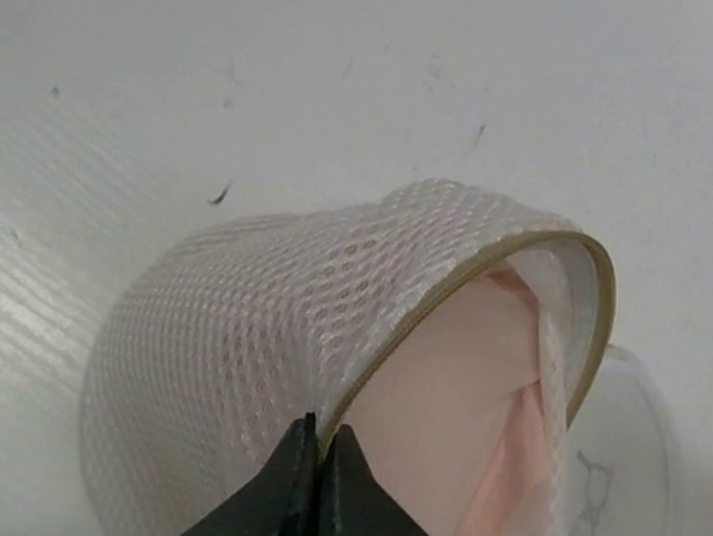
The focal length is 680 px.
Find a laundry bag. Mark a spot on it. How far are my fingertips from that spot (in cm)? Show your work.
Where the fingertips would meet: pixel (325, 434), depth: about 14.9 cm
Laundry bag: pixel (376, 350), depth: about 14.4 cm
Ahead = object depth - fingertip depth = 14.4 - 14.9 = -0.5 cm
Right of the fingertips: about 1.1 cm
Down from the fingertips: about -1.8 cm
Distance = sqrt(ahead^2 + right^2 + down^2) = sqrt((-0.5)^2 + 1.1^2 + (-1.8)^2) = 2.2 cm
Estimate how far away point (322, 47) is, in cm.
30.2
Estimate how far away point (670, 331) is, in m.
0.40
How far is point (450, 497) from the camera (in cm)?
21.9
